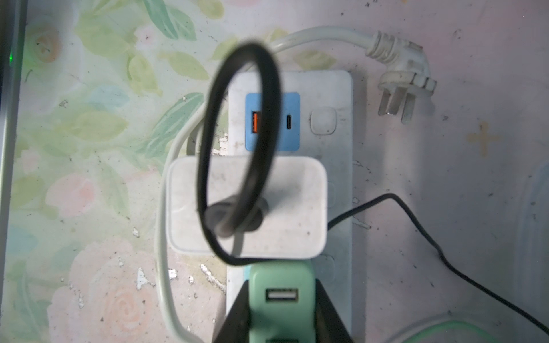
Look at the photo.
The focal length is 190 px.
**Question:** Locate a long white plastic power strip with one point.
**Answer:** (338, 154)

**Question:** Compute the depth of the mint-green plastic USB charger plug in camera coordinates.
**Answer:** 7.3 cm.

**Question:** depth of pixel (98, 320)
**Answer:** 15.8 cm.

